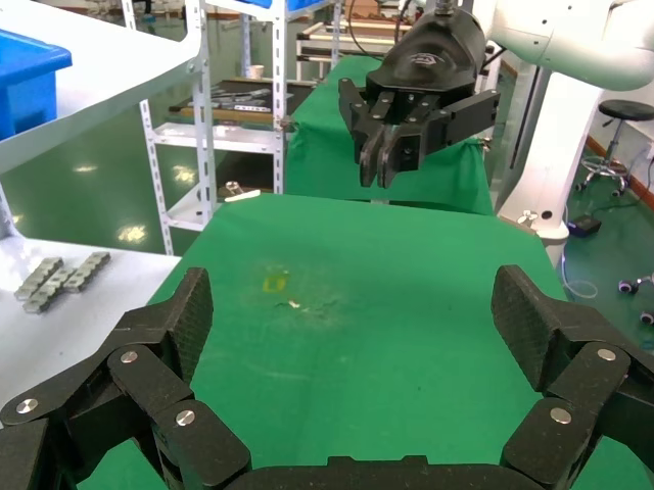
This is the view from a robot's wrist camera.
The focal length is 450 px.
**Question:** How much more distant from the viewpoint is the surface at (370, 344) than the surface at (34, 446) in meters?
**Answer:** 0.476 m

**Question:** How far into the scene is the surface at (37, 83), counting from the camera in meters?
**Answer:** 0.372 m

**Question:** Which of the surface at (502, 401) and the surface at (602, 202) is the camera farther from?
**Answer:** The surface at (602, 202)

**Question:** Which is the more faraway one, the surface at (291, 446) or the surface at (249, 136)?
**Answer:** The surface at (249, 136)

